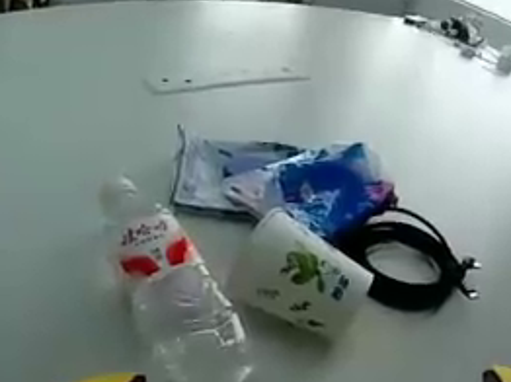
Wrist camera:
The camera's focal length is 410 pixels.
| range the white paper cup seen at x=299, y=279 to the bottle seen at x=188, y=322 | 7.3 centimeters |
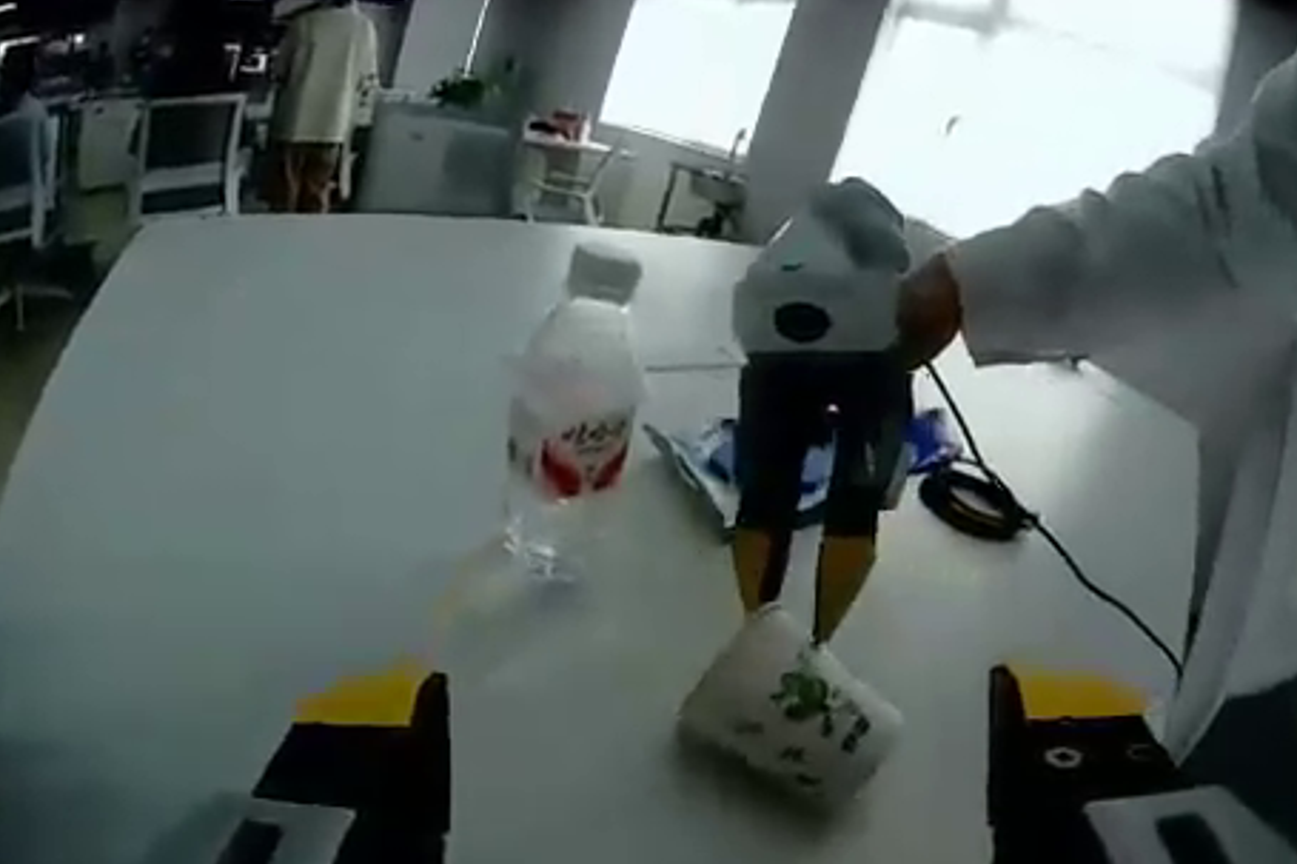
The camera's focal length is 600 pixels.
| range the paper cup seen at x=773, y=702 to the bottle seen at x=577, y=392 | 15.4 centimeters |
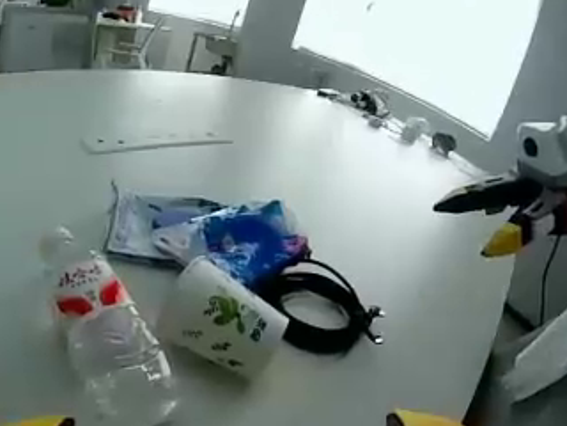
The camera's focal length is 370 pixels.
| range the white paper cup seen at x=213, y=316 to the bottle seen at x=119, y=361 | 7.0 centimeters |
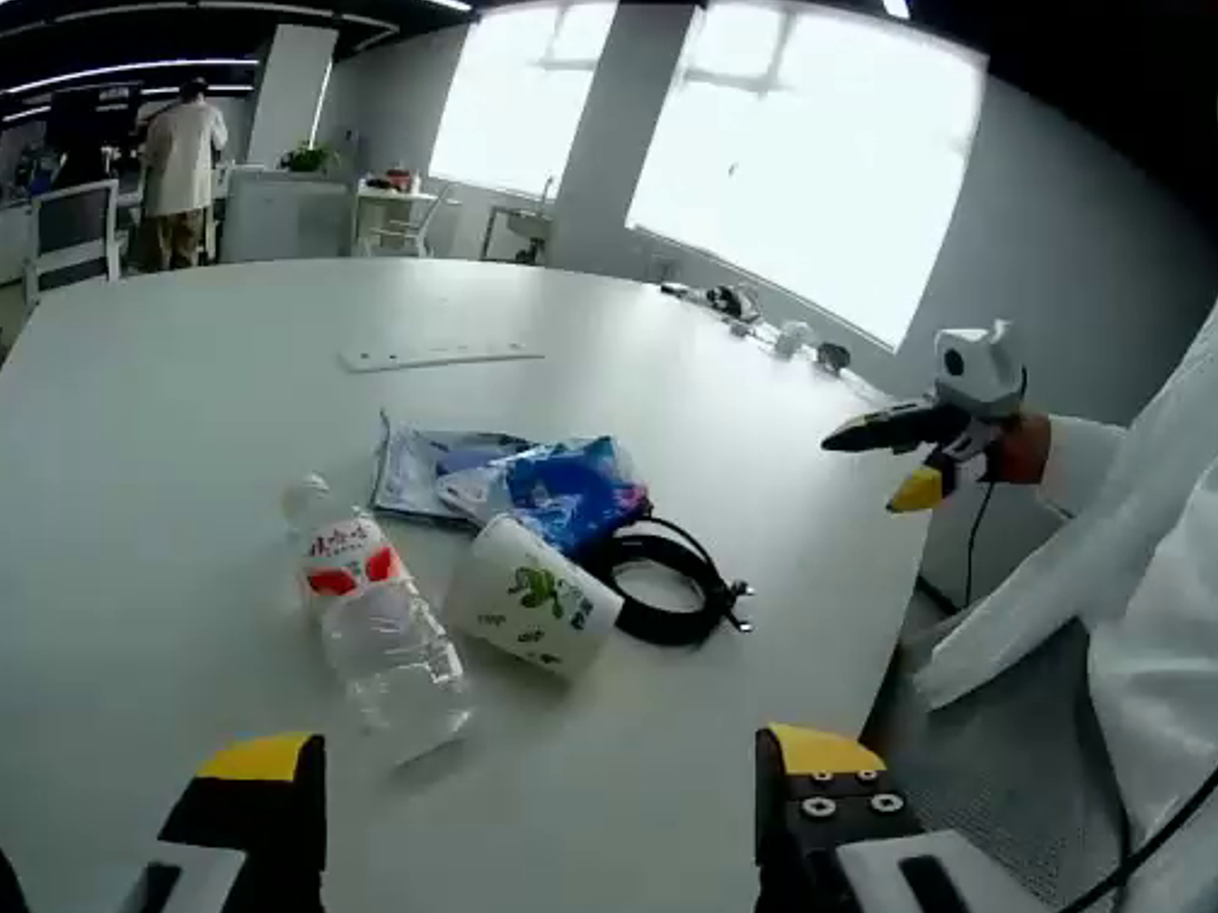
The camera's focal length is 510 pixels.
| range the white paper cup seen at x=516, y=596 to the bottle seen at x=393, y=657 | 6.9 centimeters |
